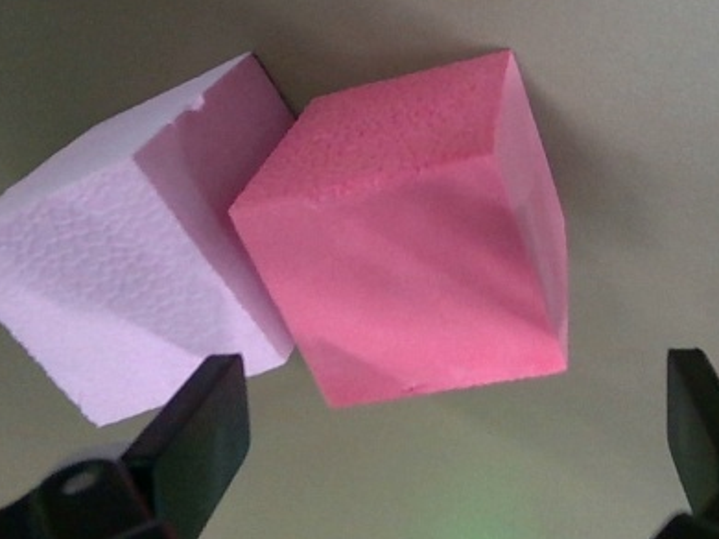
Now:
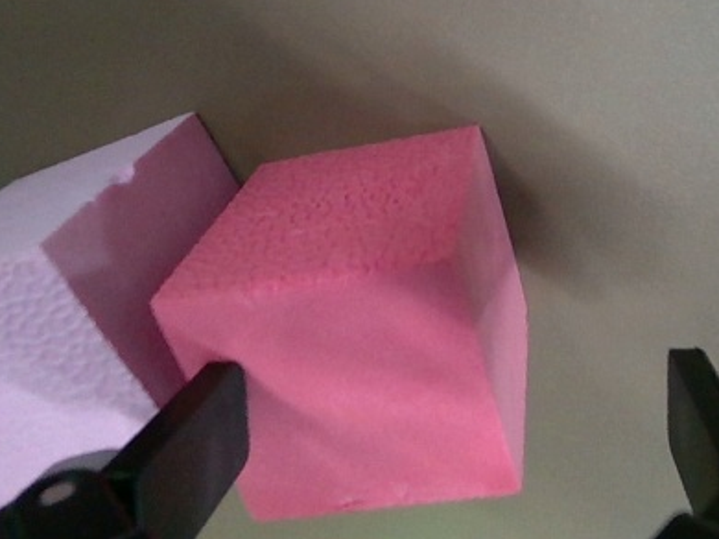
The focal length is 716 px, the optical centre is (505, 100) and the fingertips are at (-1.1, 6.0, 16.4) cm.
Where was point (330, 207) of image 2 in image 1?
[380, 126]
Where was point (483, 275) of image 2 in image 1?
[523, 175]
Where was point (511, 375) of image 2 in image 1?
[554, 269]
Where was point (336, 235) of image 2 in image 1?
[387, 146]
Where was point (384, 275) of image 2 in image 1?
[433, 174]
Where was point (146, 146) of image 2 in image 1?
[212, 80]
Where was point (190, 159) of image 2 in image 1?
[251, 94]
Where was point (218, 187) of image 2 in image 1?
[276, 120]
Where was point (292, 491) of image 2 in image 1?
[362, 378]
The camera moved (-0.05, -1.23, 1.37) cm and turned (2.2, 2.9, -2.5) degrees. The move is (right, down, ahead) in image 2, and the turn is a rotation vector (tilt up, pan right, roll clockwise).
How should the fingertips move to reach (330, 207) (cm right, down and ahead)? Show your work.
In image 1: (380, 126)
Lens distortion: small
Without the rotation = (380, 126) rotated by (-2.2, -2.9, 2.5) degrees = (340, 148)
Parallax in y = 148 − 207 = -59 px
Pixels from centre = 148 − 100 = 48 px
Depth = (focal length × move down − pixels from centre × move ahead) / parallax = (716 × (-1.23) − 48 × 1.37) / (-59) = (-880.68 − 65.76) / (-59) = -946.44 / (-59) = 16.0 cm
Right of the camera = (x − centre x) × depth / focal length = (330 − 505) × 16.0 / 716 = -3.9 cm
Down from the camera = (y − centre y) × depth / focal length = (207 − 100) × 16.0 / 716 = 2.4 cm
Offset = (right, down, depth) − fingertips = (-3.9, 2.4, 16.0) − (-1.1, 6.0, 16.4) = (-2.8, -3.6, -0.4) cm
Would the fingertips close on that exact spot? no
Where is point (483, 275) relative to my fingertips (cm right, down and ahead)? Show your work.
In image 1: (523, 175)
Lens distortion: small
Without the rotation = (523, 175) rotated by (-2.2, -2.9, 2.5) degrees = (483, 203)
Parallax in y = 203 − 275 = -72 px
Pixels from centre = 203 − 100 = 103 px
Depth = (focal length × move down − pixels from centre × move ahead) / parallax = (716 × (-1.23) − 103 × 1.37) / (-72) = (-880.68 − 141.11) / (-72) = -1021.79 / (-72) = 14.2 cm
Right of the camera = (x − centre x) × depth / focal length = (483 − 505) × 14.2 / 716 = -0.4 cm
Down from the camera = (y − centre y) × depth / focal length = (275 − 100) × 14.2 / 716 = 3.5 cm
Offset = (right, down, depth) − fingertips = (-0.4, 3.5, 14.2) − (-1.1, 6.0, 16.4) = (0.7, -2.5, -2.2) cm
Would the fingertips close on that exact spot? no
